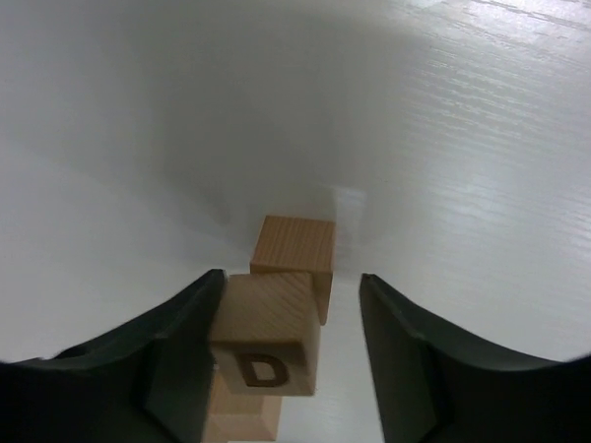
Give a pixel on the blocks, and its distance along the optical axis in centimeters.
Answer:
(292, 246), 14.4 centimeters

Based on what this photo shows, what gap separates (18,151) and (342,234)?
134 millimetres

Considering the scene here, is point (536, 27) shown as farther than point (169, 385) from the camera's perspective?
Yes

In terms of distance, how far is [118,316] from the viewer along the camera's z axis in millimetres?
210

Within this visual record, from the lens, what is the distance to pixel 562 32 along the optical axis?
0.108 meters

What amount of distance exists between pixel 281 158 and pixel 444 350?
3.57 inches

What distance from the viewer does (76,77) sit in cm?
13.2

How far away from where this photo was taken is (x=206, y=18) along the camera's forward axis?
11.6cm

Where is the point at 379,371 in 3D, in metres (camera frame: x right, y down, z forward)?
(0.025, 0.044, 0.112)

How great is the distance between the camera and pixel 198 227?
6.53 inches

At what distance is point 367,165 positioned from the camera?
140 mm

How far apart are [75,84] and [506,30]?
13.9 cm

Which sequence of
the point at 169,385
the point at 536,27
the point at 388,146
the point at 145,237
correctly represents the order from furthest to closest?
the point at 145,237
the point at 388,146
the point at 536,27
the point at 169,385

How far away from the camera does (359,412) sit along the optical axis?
0.242m

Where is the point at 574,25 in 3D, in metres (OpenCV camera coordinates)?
(0.078, -0.055, 0.107)

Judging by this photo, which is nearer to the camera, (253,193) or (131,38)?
(131,38)

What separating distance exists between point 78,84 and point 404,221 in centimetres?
12.8

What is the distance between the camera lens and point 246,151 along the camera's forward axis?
0.464ft
